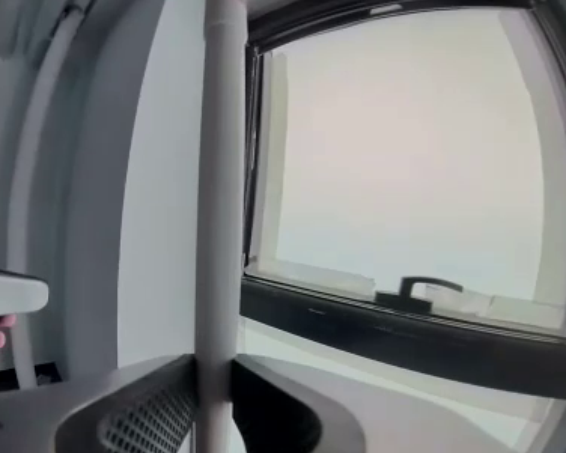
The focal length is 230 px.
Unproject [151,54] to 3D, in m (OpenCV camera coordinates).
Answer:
(-0.265, -0.398, 0.393)

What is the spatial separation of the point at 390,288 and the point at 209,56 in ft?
1.725

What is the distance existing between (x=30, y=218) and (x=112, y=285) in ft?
2.143

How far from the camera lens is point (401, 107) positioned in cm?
51.1

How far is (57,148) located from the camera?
0.672 meters

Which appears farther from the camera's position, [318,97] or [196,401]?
[318,97]

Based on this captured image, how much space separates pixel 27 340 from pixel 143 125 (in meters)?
1.016

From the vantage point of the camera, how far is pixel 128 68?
43.9cm

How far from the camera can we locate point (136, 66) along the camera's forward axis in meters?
0.414

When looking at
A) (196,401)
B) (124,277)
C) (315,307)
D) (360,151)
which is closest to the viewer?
(196,401)

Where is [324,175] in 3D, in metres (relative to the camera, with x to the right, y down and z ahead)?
(0.106, -0.128, 0.589)

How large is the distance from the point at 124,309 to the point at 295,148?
584 mm

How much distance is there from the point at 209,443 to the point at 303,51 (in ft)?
2.807

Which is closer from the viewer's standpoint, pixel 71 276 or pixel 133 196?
pixel 133 196

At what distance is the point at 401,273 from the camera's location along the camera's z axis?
487mm

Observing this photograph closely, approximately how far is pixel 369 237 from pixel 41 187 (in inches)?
47.00

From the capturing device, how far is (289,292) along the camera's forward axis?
52.3cm

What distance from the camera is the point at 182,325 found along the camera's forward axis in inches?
20.05

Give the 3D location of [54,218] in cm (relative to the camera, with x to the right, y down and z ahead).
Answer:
(-98.0, -6.0, 68.1)

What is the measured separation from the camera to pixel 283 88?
65.9 centimetres

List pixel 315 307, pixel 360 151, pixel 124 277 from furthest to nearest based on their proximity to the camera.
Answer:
pixel 360 151, pixel 315 307, pixel 124 277

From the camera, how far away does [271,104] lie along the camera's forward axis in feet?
2.203

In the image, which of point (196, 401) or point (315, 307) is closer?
point (196, 401)
